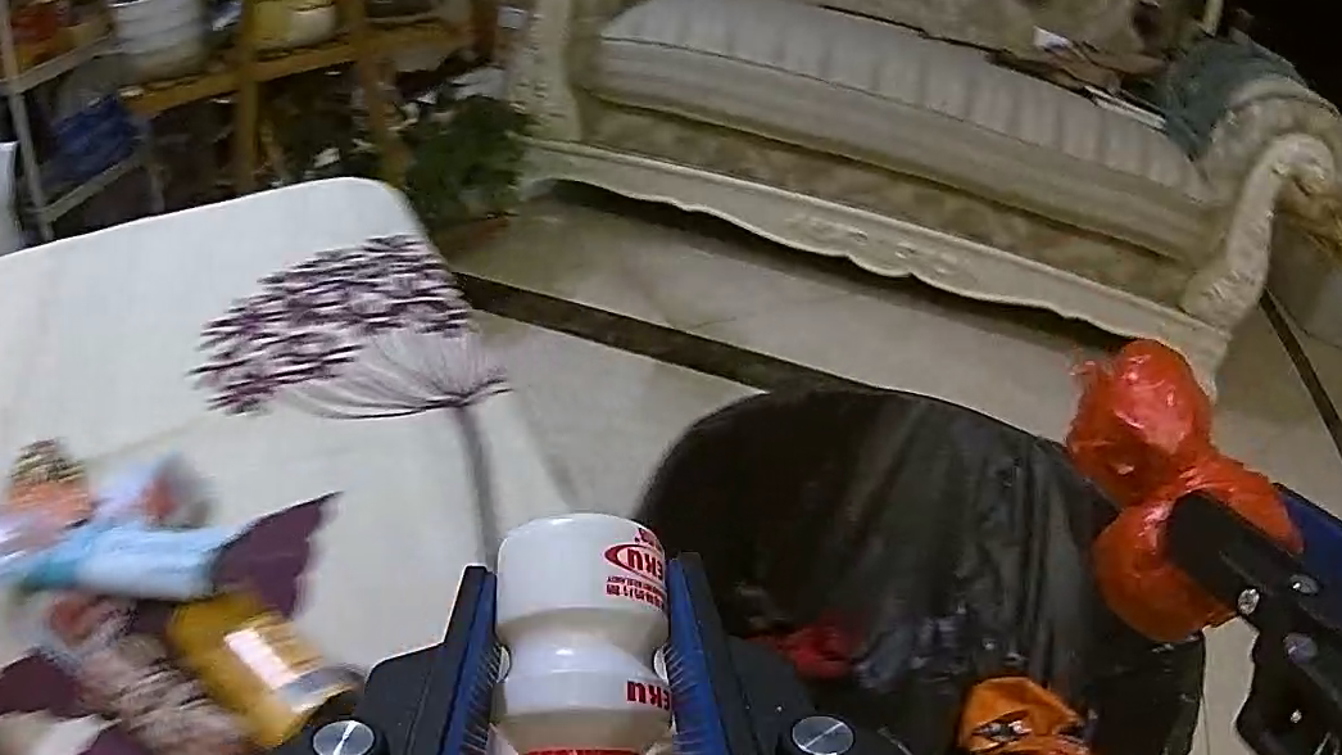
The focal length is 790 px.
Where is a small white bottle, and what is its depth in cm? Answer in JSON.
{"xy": [580, 711], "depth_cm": 9.9}
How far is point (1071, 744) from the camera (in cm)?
27.4
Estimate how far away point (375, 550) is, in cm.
21.4
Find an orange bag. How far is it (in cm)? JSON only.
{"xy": [1143, 416], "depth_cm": 16.5}
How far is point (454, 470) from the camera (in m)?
0.239
